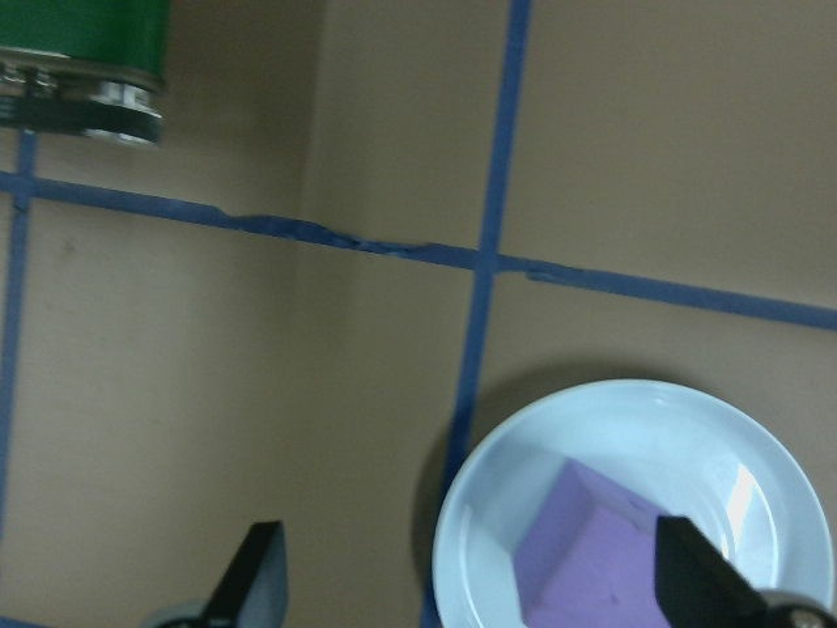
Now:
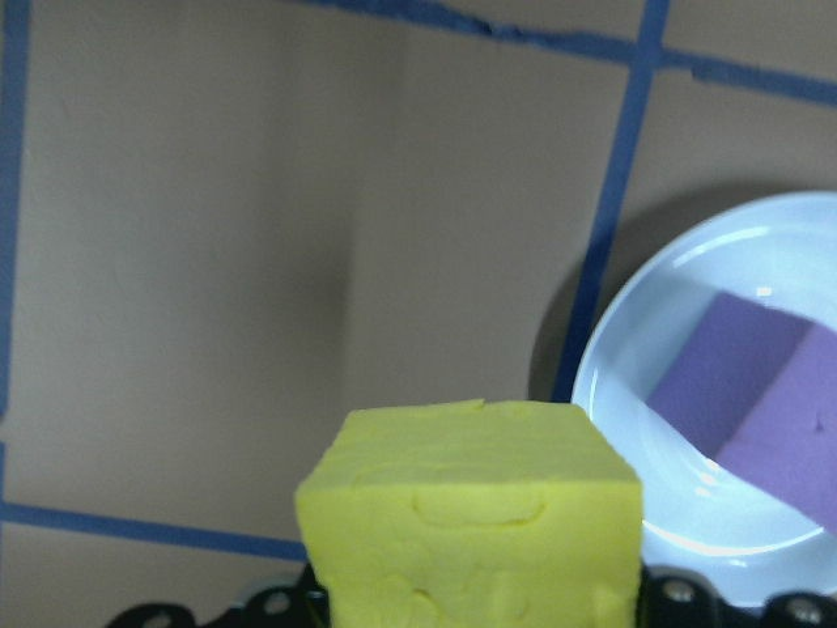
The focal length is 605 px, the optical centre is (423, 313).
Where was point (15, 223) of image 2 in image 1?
[11, 390]
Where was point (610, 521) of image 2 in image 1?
moved
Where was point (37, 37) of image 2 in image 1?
[32, 257]
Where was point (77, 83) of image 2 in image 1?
[59, 289]
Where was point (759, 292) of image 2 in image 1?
[604, 459]
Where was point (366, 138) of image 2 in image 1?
[268, 327]
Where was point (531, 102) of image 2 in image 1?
[396, 300]
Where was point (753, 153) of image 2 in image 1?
[585, 337]
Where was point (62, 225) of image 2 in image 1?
[44, 392]
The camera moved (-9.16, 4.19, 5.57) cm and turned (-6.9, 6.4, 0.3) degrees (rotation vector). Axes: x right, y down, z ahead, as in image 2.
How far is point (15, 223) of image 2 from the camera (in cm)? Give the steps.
Same point in image 1: (11, 390)
Lens distortion: small
With the camera's turn undone = (11, 390) rotated by (6.9, -6.4, -0.3) degrees = (-92, 323)
Shift in x = -92 - 15 = -107 px
Pixels from centre = -92 - 423 = -515 px
Depth = (focal length * move right - pixels from centre * move ahead) / shift = (605 * (-9.16) - (-515) * 5.57) / (-107) = (-5541.8 - (-2868.55)) / (-107) = -2673.25 / (-107) = 25.0 cm
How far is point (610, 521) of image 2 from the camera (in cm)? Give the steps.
Same point in image 1: it moved, so can't triangulate
Estimated depth ~ 11.5 cm
